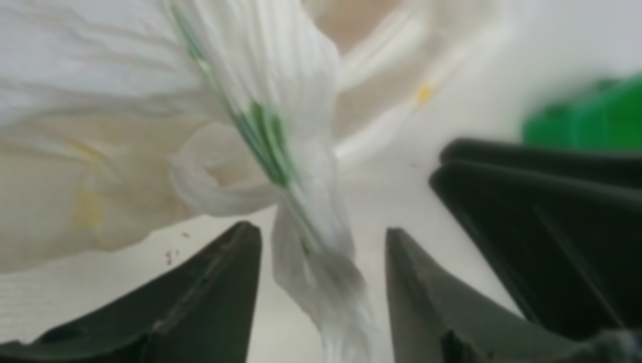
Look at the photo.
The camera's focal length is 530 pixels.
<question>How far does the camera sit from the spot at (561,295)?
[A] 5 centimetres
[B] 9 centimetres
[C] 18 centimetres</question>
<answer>C</answer>
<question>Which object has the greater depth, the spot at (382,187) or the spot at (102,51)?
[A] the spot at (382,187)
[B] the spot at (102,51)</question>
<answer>A</answer>
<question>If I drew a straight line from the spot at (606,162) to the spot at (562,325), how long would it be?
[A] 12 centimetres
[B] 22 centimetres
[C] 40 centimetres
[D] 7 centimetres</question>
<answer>D</answer>
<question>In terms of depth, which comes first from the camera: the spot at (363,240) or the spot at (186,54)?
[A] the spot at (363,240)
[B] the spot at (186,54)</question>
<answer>B</answer>
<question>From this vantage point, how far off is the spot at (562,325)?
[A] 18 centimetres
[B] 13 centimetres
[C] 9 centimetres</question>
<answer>A</answer>
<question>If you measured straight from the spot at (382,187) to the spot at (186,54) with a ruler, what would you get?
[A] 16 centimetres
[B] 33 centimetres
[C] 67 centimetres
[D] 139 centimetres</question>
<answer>B</answer>
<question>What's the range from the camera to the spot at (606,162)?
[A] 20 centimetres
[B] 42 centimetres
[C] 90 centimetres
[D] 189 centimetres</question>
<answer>A</answer>
